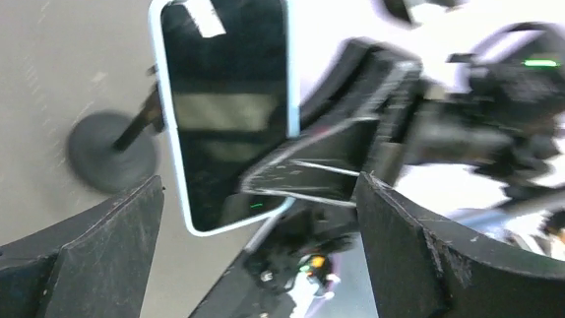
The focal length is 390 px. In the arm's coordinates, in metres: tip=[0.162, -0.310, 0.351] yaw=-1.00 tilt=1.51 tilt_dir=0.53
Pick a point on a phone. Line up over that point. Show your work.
Phone: pixel (220, 36)
Where the gripper would land: (53, 316)
Gap right in the image ≈ -0.017 m (measured parallel to the ground, though from here the point appears right of the landing spot)
Gap up in the image ≈ 0.085 m
Image right, in the arm's axes = (cos(yaw), sin(yaw)) = (cos(-1.00), sin(-1.00)) = (0.540, -0.841)
Image up, in the arm's axes = (-sin(yaw), cos(yaw)) = (0.841, 0.540)
Move = gap right * image right + gap up * image up = -0.017 * (0.540, -0.841) + 0.085 * (0.841, 0.540) = (0.062, 0.060) m
New position = tip + move = (0.162, -0.310) + (0.062, 0.060) = (0.224, -0.250) m
Distance to move = sqrt(0.062^2 + 0.060^2) = 0.086 m
Lined up before the move (within 0.02 m)? 0.086 >= 0.02, so no
